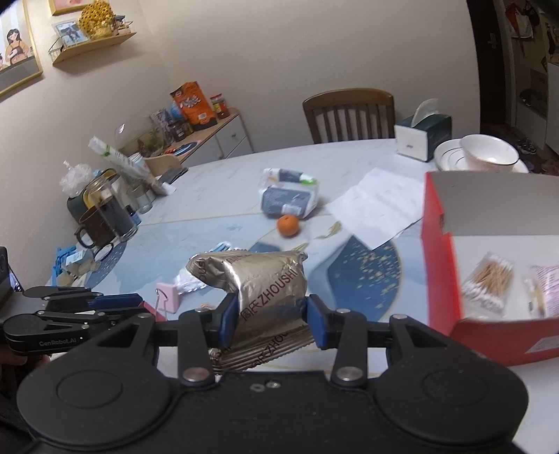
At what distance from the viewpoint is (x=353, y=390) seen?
0.05 m

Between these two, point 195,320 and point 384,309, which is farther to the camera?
point 384,309

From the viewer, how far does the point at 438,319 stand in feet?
0.66

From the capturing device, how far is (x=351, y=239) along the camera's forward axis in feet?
1.27

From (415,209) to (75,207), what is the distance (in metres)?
0.95

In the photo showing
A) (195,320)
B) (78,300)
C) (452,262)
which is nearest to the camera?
(195,320)

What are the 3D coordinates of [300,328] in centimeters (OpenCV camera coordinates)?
(1.7, 5.6, 15.6)

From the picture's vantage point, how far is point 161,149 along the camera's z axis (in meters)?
1.08

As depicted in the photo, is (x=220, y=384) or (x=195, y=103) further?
(x=195, y=103)

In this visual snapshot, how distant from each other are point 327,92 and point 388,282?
108.6 centimetres

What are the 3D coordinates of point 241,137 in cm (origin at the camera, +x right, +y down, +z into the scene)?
(-17.5, -54.8, 132.1)

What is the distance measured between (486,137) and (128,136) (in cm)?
122.2

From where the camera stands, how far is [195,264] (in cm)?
16.8

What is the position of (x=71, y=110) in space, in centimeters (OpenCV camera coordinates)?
(-81.2, -51.5, 70.3)

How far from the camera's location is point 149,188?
73.2 cm

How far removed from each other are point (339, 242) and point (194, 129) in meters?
1.13

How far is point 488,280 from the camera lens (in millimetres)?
230

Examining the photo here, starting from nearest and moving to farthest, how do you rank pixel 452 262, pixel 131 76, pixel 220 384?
pixel 220 384, pixel 452 262, pixel 131 76

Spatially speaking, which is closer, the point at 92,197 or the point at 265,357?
the point at 265,357

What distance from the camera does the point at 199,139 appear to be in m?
1.06

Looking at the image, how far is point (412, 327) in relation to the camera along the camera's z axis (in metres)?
0.08

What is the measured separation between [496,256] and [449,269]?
15.0 cm

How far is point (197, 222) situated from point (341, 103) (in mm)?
952
